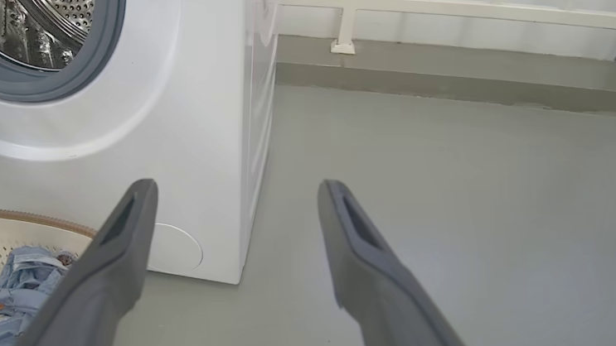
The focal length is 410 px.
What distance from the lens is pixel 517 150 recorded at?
0.965 meters

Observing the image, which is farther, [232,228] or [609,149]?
[609,149]

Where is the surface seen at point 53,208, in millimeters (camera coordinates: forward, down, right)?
(504, 52, -343)

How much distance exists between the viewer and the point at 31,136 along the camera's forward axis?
459 millimetres

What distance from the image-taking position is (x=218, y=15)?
1.129 ft

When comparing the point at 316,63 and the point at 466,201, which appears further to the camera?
the point at 316,63

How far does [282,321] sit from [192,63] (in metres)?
0.365

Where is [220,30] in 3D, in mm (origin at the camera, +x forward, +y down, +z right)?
(352, -130, -78)

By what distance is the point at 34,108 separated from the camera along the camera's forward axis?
1.426ft

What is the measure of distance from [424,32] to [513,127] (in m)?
0.360

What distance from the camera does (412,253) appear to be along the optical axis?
2.261 feet

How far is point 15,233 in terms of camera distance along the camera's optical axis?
499 millimetres

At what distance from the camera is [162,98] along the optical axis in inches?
15.64

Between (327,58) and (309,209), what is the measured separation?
52.4 centimetres

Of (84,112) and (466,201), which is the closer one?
(84,112)

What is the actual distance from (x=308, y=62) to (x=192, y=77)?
733 mm

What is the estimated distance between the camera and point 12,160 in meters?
0.459

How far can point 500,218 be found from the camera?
78.0cm

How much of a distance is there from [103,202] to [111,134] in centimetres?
10.4

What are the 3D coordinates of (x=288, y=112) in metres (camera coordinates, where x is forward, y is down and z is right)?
(1.010, -0.148, -0.046)

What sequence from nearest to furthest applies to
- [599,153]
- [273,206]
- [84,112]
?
[84,112]
[273,206]
[599,153]

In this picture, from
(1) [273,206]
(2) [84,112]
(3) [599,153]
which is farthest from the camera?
(3) [599,153]

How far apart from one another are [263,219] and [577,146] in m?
0.732
